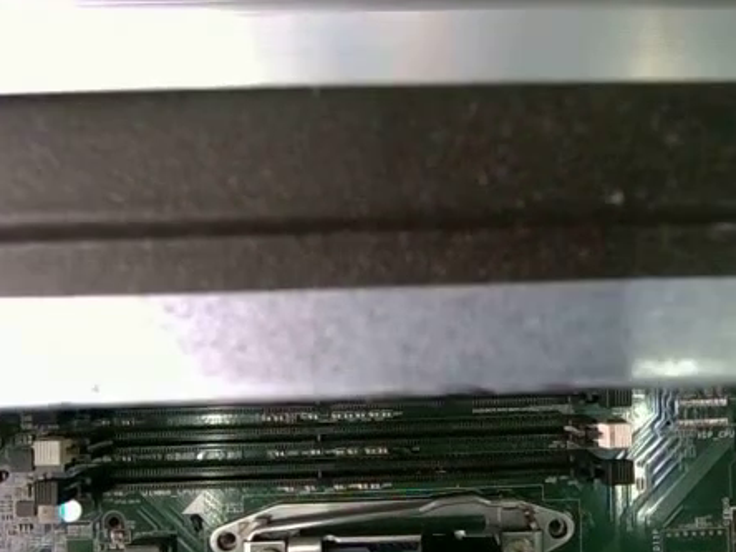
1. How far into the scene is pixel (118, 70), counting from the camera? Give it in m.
0.225 m
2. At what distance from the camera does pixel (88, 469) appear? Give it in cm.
18.2 cm
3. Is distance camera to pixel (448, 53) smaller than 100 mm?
no
